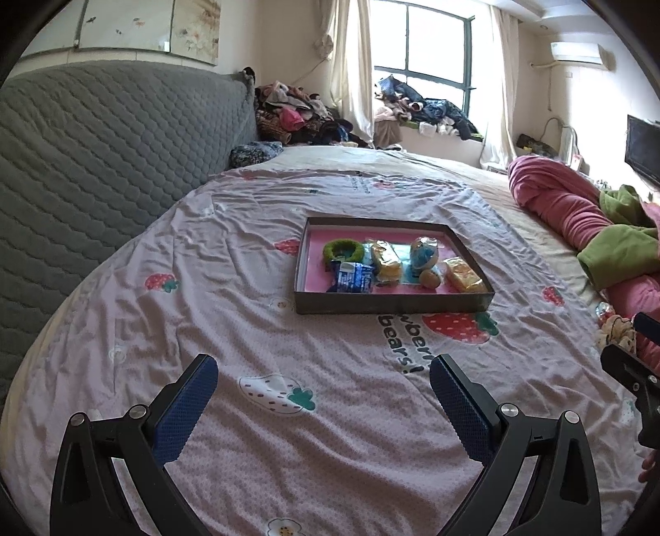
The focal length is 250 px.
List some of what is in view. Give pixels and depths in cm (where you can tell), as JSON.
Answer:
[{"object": "small brown ball", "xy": [430, 279], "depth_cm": 36.6}, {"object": "pink strawberry-print sheet", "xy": [256, 330], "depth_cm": 30.5}, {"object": "shallow dark tray", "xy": [391, 306], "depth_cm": 33.8}, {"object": "green ring", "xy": [342, 250]}, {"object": "blue packet", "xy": [353, 278], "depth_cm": 35.9}, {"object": "grey quilted headboard", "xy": [103, 156]}]

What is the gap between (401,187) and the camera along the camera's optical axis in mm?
771

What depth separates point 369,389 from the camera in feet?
0.798

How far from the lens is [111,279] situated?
0.335m

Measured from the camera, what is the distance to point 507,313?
0.330 meters

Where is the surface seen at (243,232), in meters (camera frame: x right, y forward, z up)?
(-0.172, 0.503, 0.105)

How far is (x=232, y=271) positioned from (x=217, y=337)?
147 mm

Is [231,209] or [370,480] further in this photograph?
[231,209]

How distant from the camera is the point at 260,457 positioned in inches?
7.09

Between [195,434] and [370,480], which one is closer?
[370,480]

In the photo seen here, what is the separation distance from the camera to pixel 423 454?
17.9 centimetres

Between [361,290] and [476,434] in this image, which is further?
[361,290]

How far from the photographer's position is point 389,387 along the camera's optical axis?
0.793ft

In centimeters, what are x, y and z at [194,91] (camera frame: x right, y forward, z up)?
(-56.5, 75.0, 82.1)

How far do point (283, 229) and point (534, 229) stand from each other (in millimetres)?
795

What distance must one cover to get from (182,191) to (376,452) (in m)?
0.929

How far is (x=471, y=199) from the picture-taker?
0.732 meters

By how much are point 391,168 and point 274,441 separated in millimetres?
1127
